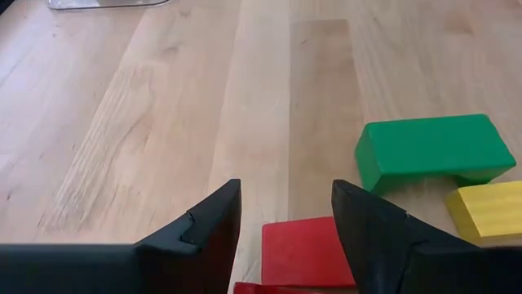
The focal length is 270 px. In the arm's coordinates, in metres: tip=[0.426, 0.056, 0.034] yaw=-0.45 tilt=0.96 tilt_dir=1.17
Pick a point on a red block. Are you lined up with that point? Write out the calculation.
Red block: at (306, 253)
Going straight down, the gripper lands at: (287, 219)
Offset right in the image ~ 0.007 m
Offset up in the image ~ -0.018 m
Image right, in the arm's axes = (cos(yaw), sin(yaw)) = (cos(-0.45), sin(-0.45)) = (0.900, -0.435)
Image up, in the arm's axes = (-sin(yaw), cos(yaw)) = (0.435, 0.900)
Move = offset right * image right + offset up * image up = 0.007 * (0.900, -0.435) + (-0.018) * (0.435, 0.900) = (-0.002, -0.019) m
New position = tip + move = (0.426, 0.056) + (-0.002, -0.019) = (0.424, 0.037) m
Distance to move = sqrt((-0.002)**2 + (-0.019)**2) = 0.019 m
Lined up (within 0.02 m)? 0.019 < 0.02, so yes
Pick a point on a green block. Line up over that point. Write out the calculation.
Green block: at (428, 151)
Going straight down, the gripper lands at: (287, 219)
Offset right in the image ~ 0.068 m
Offset up in the image ~ 0.023 m
Image right, in the arm's axes = (cos(yaw), sin(yaw)) = (cos(-0.45), sin(-0.45)) = (0.900, -0.435)
Image up, in the arm's axes = (-sin(yaw), cos(yaw)) = (0.435, 0.900)
Move = offset right * image right + offset up * image up = 0.068 * (0.900, -0.435) + 0.023 * (0.435, 0.900) = (0.071, -0.009) m
New position = tip + move = (0.426, 0.056) + (0.071, -0.009) = (0.497, 0.047) m
Distance to move = sqrt(0.071**2 + (-0.009)**2) = 0.072 m
Lined up before moving (within 0.02 m)? 0.072 >= 0.02, so no
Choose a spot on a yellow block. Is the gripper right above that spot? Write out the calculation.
Yellow block: at (485, 207)
Going straight down, the gripper lands at: (287, 219)
Offset right in the image ~ 0.092 m
Offset up in the image ~ 0.000 m
Image right, in the arm's axes = (cos(yaw), sin(yaw)) = (cos(-0.45), sin(-0.45)) = (0.900, -0.435)
Image up, in the arm's axes = (-sin(yaw), cos(yaw)) = (0.435, 0.900)
Move = offset right * image right + offset up * image up = 0.092 * (0.900, -0.435) + 0.000 * (0.435, 0.900) = (0.083, -0.040) m
New position = tip + move = (0.426, 0.056) + (0.083, -0.040) = (0.509, 0.016) m
Distance to move = sqrt(0.083**2 + (-0.040)**2) = 0.092 m
Lined up (within 0.02 m)? 0.092 >= 0.02, so no
